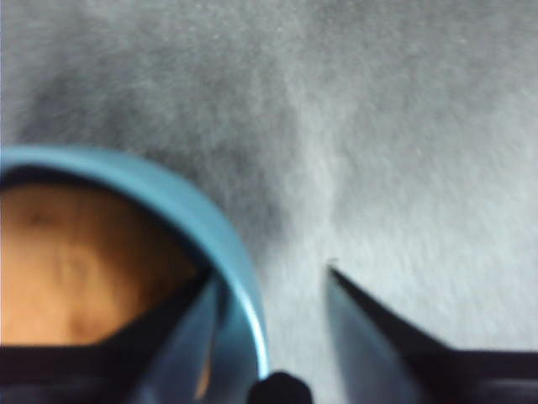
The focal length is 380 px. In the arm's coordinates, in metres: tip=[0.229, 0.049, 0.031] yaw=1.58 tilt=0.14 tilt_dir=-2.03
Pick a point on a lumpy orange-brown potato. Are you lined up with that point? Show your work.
Lumpy orange-brown potato: at (88, 263)
Spot straight below the gripper: (275, 274)
Error right in the image ~ -0.050 m
Error up in the image ~ 0.015 m
Image right, in the arm's axes = (cos(yaw), sin(yaw)) = (cos(1.58), sin(1.58)) = (-0.009, 1.000)
Image up, in the arm's axes = (-sin(yaw), cos(yaw)) = (-1.000, -0.009)
Move = error right * image right + error up * image up = -0.050 * (-0.009, 1.000) + 0.015 * (-1.000, -0.009) = (-0.015, -0.050) m
Goal = tip + move = (0.229, 0.049) + (-0.015, -0.050) = (0.214, -0.001) m
Distance to move = sqrt((-0.015)**2 + (-0.050)**2) = 0.052 m
Lined up (within 0.02 m)? 0.052 >= 0.02, so no
